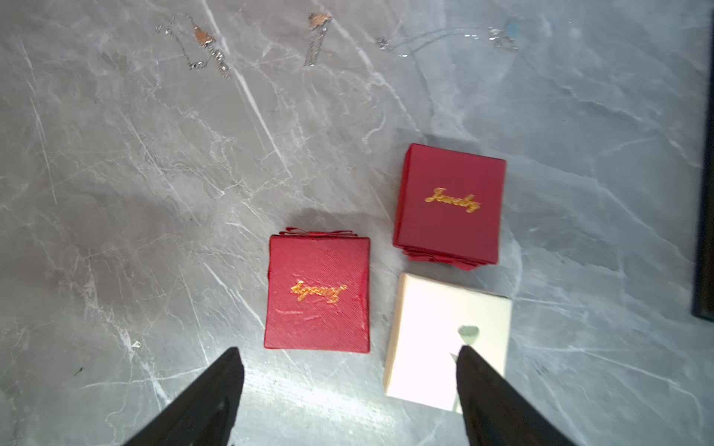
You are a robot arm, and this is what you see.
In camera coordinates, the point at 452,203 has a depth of 21.1 cm.
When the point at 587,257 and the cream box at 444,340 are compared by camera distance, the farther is the point at 587,257.
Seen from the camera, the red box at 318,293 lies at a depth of 20.4 cm.
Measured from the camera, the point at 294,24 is 27.7 cm away.
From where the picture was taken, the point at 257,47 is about 27.4 cm away.
